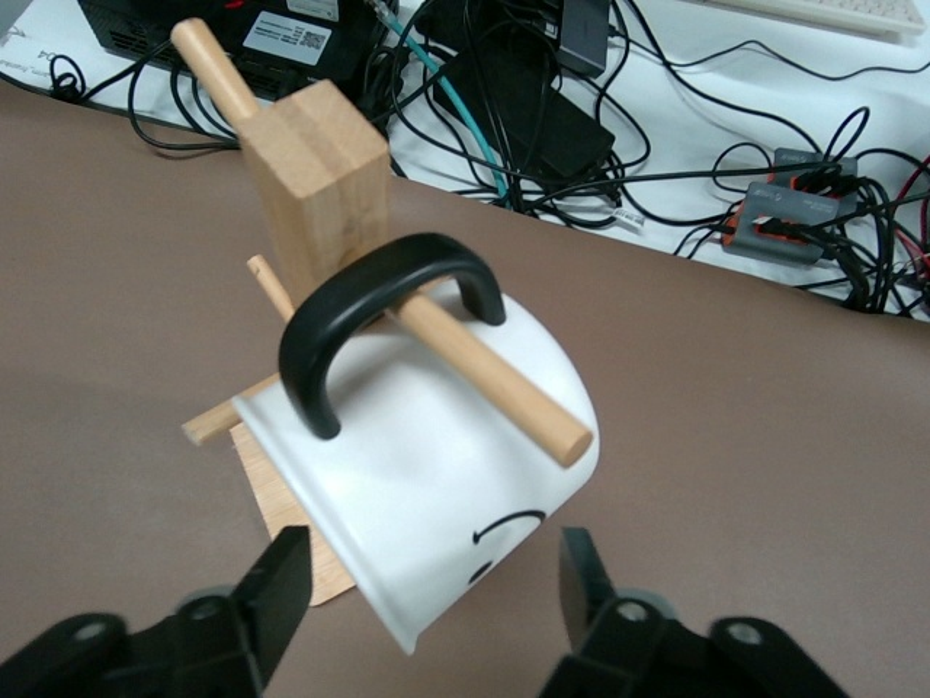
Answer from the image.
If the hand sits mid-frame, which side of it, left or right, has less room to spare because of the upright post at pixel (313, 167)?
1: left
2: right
1
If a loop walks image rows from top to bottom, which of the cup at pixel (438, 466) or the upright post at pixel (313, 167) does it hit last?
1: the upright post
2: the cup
2
